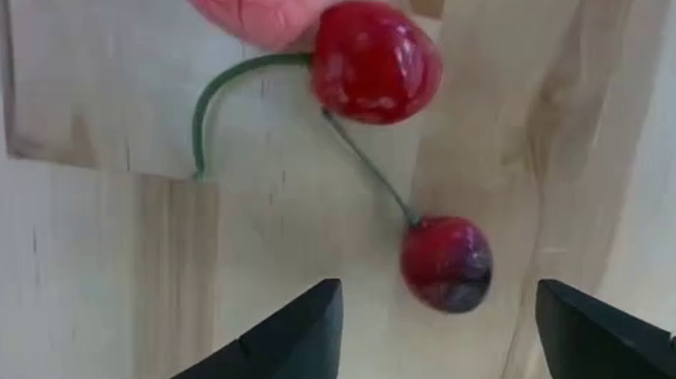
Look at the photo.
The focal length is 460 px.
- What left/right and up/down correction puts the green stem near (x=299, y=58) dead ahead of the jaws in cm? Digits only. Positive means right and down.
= (-3.4, -5.3)
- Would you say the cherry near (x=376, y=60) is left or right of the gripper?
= left
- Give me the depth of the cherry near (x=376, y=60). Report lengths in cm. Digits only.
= 8.5
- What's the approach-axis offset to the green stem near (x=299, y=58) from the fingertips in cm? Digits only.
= 0.9
